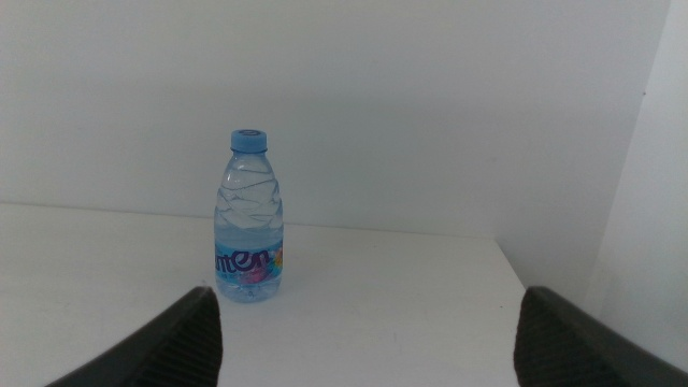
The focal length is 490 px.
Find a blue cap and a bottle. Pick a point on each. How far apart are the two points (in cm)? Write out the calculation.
Blue cap: pixel (249, 139), depth ~ 43.2 cm
Bottle: pixel (249, 229), depth ~ 44.8 cm
Difference in the image plane ~ 8.1 cm
Depth difference = 44.8 - 43.2 = 1.6 cm
Total distance = sqrt(difference in the image plane**2 + depth difference**2) = sqrt(8.1**2 + 1.6**2) = 8.3 cm
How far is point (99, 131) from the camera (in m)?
0.624
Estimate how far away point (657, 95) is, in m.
0.570
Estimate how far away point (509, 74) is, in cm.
58.9
